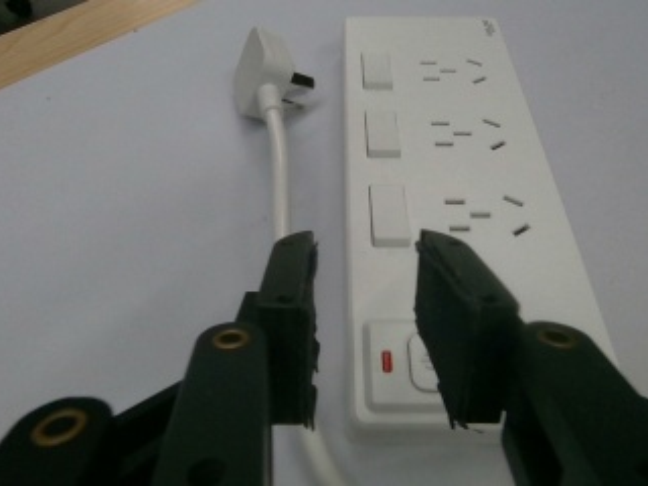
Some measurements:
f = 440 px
closer one (the surface at (19, 383), the surface at (391, 73)):
the surface at (19, 383)
Euclidean the surface at (59, 96)–the surface at (527, 126):
25 cm
the surface at (489, 290) camera distance:
8 cm
the power strip near (456, 203) depth:
17 cm
larger camera distance the surface at (527, 126) or the surface at (59, 96):
the surface at (59, 96)
